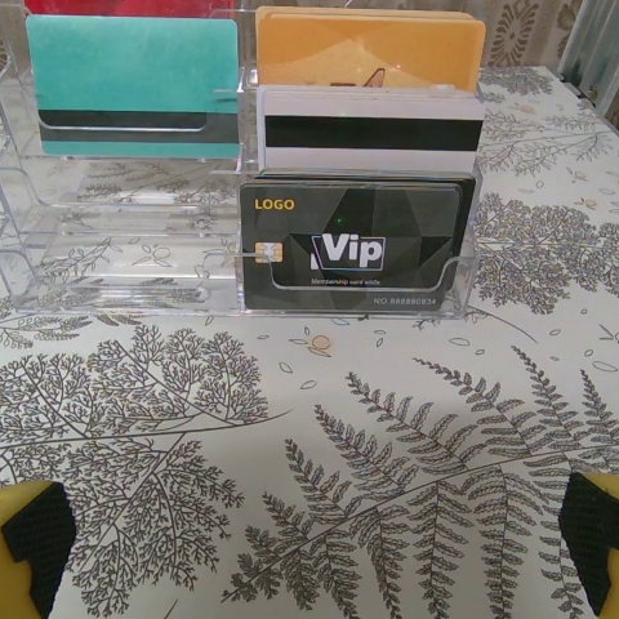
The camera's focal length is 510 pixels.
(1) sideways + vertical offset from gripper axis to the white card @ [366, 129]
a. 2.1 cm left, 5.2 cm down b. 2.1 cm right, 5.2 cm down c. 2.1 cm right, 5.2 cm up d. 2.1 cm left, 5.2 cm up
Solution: c
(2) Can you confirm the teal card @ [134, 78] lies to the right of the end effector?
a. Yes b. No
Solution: b
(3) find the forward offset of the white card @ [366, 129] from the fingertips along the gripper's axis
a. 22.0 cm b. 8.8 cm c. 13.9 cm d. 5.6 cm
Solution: c
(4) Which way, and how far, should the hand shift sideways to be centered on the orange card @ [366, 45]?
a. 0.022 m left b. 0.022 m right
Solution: b
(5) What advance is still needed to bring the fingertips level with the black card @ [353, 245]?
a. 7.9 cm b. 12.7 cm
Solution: b
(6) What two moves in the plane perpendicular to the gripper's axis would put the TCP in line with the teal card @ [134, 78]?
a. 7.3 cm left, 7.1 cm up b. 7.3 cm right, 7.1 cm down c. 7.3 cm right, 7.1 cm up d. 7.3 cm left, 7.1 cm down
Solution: a
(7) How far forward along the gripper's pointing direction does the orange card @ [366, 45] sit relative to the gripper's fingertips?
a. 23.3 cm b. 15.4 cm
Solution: b
